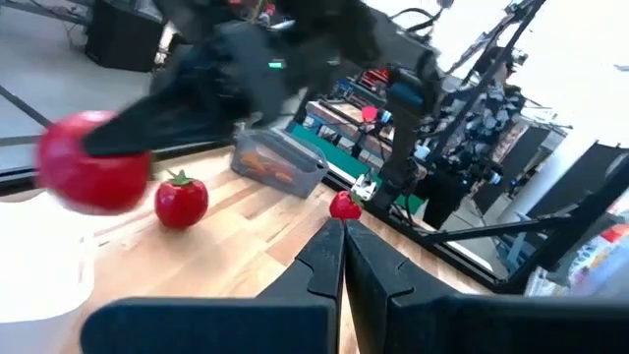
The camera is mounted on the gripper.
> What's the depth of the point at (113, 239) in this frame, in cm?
35.1
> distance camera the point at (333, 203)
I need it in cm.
65.0
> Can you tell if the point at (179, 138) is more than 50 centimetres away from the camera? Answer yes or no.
no
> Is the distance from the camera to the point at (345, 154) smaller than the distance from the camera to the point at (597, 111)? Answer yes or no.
yes
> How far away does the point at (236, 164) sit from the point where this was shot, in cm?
62.5
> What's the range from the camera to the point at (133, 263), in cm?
33.8
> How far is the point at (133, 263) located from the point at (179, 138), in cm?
21.7
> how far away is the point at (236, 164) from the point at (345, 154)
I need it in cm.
118.2
